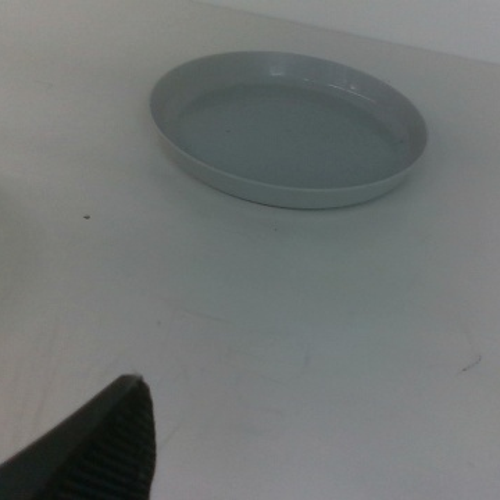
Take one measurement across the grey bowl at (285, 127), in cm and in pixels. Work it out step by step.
Real size ≈ 17.8 cm
Edges: (151, 111), (422, 149)
Size in the image = √((422 - 151)² + (149 - 111)²) = 274 px
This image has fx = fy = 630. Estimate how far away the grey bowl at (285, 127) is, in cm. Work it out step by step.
Distance from the camera = focal length · real size / size in the image = 630 · 17.8 / 274 = 40.9 cm
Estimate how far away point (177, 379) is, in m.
0.262
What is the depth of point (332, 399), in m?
0.264
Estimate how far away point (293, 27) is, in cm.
59.2
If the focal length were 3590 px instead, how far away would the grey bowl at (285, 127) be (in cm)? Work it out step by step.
Distance from the camera = focal length · real size / size in the image = 3590 · 17.8 / 274 = 233.2 cm
